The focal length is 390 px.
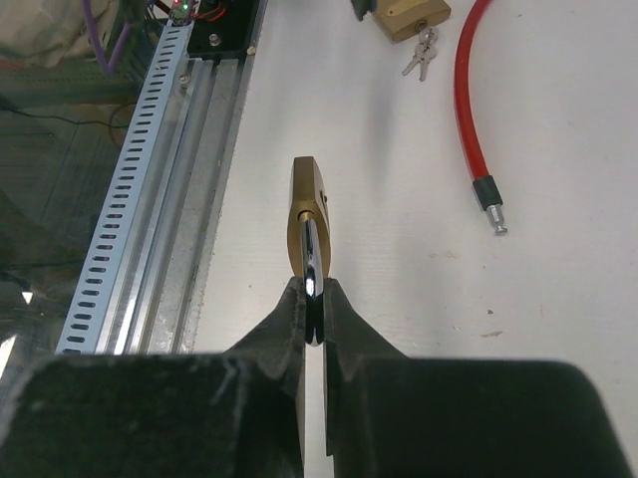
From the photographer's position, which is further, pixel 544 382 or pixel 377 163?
pixel 377 163

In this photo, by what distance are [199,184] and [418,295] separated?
0.229m

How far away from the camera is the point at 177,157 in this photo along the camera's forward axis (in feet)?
1.287

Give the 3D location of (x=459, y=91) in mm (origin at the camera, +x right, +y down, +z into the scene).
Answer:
(127, -138, 354)

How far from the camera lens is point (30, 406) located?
0.032 m

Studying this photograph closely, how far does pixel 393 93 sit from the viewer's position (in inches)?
14.77

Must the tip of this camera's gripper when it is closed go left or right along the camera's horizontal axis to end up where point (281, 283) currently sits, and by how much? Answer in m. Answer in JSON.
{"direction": "left", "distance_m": 0.031}

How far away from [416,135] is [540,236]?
136 mm

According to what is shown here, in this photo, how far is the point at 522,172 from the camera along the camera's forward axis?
326 millimetres

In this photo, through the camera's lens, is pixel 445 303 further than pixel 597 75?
No

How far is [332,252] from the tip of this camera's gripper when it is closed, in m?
0.178

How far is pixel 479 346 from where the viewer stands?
28.3cm

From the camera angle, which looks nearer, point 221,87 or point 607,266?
point 607,266

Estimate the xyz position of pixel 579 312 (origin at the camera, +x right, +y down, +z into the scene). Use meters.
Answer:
(0.189, 0.052, 0.281)

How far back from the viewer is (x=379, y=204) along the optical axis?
336 mm

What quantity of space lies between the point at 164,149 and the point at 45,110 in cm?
21.7

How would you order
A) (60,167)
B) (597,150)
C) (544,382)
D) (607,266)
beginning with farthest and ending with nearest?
1. (60,167)
2. (597,150)
3. (607,266)
4. (544,382)

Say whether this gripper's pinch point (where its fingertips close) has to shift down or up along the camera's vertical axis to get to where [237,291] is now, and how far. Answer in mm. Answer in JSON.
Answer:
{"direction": "down", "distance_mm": 24}

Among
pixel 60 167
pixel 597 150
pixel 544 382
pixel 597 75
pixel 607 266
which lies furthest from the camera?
pixel 60 167

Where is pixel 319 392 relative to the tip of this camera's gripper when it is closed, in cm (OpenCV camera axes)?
(0.1, 9.6, 14.0)

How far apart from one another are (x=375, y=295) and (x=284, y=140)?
0.174m

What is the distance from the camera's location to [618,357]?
0.876ft

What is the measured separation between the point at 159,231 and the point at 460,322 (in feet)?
0.905

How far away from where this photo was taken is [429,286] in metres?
0.305

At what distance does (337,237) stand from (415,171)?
0.298ft

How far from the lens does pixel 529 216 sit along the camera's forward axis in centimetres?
31.1

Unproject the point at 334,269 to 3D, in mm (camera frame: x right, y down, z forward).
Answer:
(12, 23, 322)
